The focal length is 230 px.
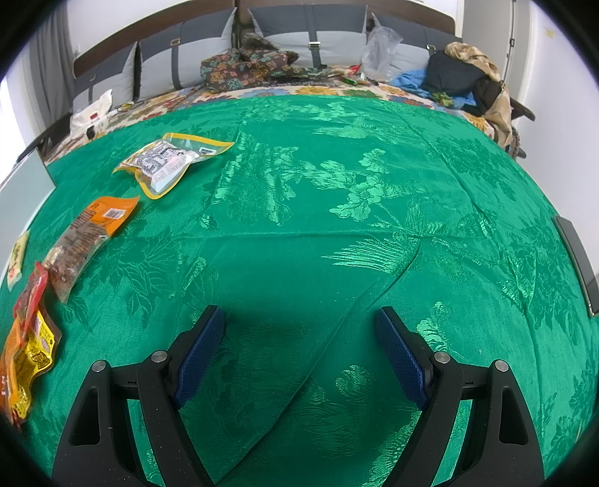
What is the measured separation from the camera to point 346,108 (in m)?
0.31

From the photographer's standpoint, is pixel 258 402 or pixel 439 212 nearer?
pixel 258 402

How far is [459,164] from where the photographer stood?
0.22 meters

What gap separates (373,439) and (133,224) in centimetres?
22.6

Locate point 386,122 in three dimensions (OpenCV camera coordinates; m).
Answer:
(0.132, -0.180, 0.281)

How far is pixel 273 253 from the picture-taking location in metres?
0.14

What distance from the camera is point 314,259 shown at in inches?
5.47

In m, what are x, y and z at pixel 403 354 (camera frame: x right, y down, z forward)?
(0.042, 0.042, 0.076)

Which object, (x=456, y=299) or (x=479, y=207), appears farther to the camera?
(x=479, y=207)

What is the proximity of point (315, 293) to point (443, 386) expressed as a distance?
83mm

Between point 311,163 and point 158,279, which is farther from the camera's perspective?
point 311,163

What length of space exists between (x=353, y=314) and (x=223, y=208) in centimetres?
12.1

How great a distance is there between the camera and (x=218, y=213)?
166 millimetres

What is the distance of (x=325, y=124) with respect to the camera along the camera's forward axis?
10.42 inches

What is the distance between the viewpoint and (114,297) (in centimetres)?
12.2

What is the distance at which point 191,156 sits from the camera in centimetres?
19.2

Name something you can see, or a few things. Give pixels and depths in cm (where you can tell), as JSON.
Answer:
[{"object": "green brocade cloth", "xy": [337, 232], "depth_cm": 15.2}, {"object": "yellow-edged pack", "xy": [168, 165], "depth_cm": 18.3}, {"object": "brown-filled pack", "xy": [89, 235]}, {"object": "pale panel", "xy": [22, 198]}, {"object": "patterned garment", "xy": [243, 67], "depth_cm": 66.0}]

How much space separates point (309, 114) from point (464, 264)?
27.4 centimetres
